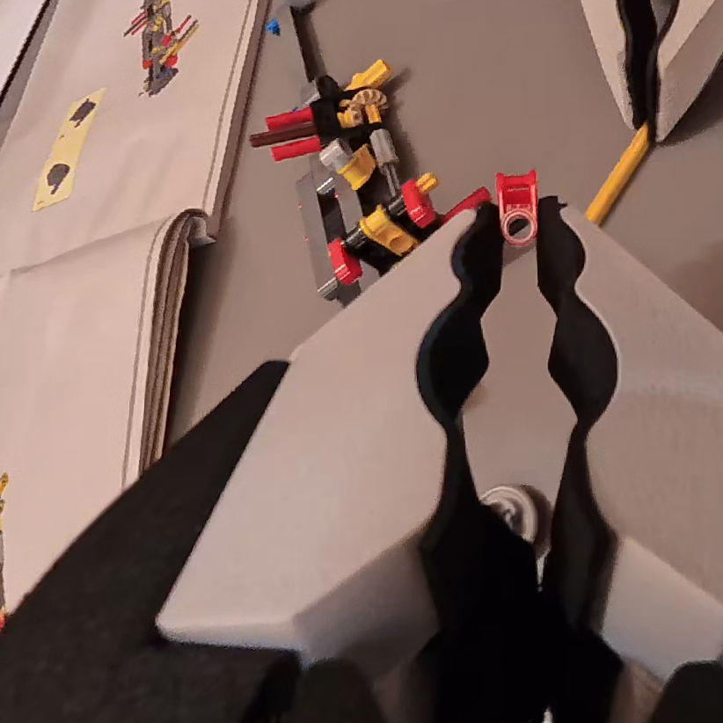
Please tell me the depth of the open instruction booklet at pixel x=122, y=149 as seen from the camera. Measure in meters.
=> 0.358 meters.
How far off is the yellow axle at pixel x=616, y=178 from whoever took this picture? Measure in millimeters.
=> 175 millimeters.
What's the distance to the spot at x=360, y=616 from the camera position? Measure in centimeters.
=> 6.9 centimeters.
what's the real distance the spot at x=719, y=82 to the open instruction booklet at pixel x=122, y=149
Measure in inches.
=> 10.9 inches.
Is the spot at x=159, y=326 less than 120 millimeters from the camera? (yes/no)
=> No.
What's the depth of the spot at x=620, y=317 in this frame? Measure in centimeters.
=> 9.8 centimeters.
